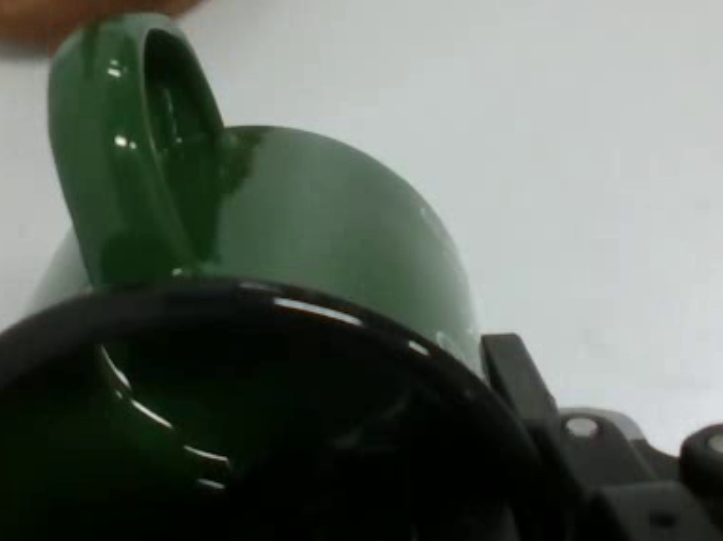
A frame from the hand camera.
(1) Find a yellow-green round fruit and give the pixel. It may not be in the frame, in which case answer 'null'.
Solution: null
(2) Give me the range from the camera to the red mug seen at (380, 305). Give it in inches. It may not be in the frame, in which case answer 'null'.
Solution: null
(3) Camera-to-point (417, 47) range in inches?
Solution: Point (417, 47) appears at a camera distance of 13.1 inches.
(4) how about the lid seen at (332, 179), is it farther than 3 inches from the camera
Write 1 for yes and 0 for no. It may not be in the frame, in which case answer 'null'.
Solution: null
